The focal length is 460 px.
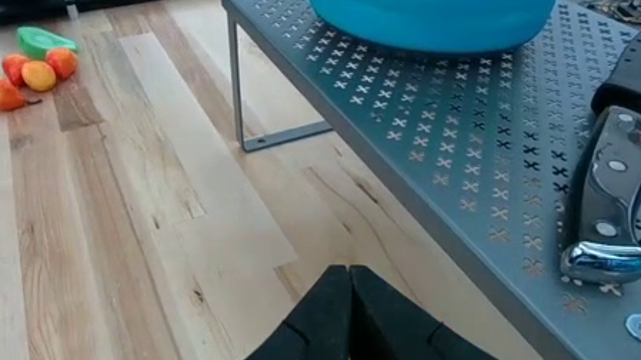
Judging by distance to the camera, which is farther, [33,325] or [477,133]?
[33,325]

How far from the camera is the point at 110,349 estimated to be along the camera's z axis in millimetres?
262

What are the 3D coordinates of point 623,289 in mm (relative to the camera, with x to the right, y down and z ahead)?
(93, 34, 143)

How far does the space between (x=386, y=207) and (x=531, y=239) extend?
209 millimetres

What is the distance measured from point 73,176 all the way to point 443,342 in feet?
1.266

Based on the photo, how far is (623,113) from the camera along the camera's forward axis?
197mm

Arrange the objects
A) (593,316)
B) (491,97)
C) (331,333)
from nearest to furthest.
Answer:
(331,333), (593,316), (491,97)

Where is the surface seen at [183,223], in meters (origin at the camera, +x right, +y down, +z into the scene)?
(-0.103, 0.033, 0.343)

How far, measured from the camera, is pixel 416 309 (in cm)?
7.8

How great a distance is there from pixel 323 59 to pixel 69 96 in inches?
13.47

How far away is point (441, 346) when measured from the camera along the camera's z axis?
0.211 ft

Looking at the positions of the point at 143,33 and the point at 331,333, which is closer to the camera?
the point at 331,333

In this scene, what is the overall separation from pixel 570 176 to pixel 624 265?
55 mm

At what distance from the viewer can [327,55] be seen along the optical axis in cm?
25.9

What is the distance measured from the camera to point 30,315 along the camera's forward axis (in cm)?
27.7

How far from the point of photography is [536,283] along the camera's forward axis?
0.472ft

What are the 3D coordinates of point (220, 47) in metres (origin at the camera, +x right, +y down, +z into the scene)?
(-0.123, -0.161, 0.570)

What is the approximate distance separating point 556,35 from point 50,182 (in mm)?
387

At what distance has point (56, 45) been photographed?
514 millimetres

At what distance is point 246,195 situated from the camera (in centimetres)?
37.1

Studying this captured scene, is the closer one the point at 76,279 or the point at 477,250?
the point at 477,250

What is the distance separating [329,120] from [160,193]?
197 mm

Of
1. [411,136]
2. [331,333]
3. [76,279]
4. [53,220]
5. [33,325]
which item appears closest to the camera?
[331,333]
